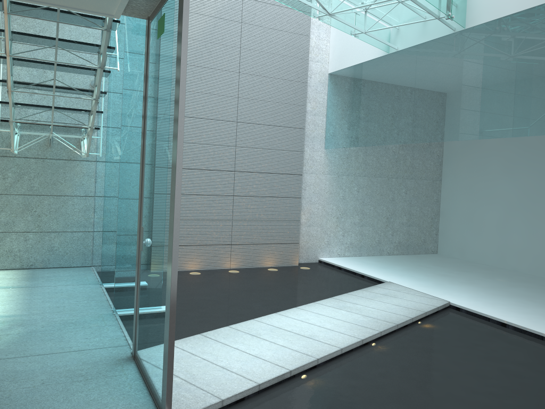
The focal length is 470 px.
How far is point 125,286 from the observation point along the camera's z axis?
325 cm

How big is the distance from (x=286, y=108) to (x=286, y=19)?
1.16 meters

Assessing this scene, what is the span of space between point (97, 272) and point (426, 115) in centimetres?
379

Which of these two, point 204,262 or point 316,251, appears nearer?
point 204,262

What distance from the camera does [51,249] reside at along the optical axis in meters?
5.24

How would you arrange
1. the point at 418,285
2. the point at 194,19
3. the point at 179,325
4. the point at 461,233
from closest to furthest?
the point at 179,325 < the point at 418,285 < the point at 194,19 < the point at 461,233

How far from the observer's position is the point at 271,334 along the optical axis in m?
3.40

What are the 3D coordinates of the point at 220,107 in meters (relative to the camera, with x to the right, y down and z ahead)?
(-0.65, -1.00, 5.86)

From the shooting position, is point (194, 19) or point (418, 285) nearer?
point (418, 285)

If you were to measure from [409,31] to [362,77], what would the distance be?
2.98 ft

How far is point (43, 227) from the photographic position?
5.20m

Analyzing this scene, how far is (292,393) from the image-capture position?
2614 millimetres

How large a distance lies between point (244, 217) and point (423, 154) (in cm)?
330

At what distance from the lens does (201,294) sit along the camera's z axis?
465 cm

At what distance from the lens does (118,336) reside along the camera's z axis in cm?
320

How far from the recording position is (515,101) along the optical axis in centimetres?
404

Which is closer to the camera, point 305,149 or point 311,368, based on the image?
point 311,368

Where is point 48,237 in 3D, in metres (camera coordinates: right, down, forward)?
(-2.48, 0.55, 5.22)

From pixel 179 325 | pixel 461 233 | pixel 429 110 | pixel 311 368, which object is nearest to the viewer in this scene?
pixel 311 368

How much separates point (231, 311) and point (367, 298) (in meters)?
1.36

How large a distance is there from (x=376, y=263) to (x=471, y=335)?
278cm

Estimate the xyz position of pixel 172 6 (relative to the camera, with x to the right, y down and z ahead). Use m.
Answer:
(-0.49, -0.88, 2.29)

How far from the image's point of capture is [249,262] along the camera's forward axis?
20.0ft
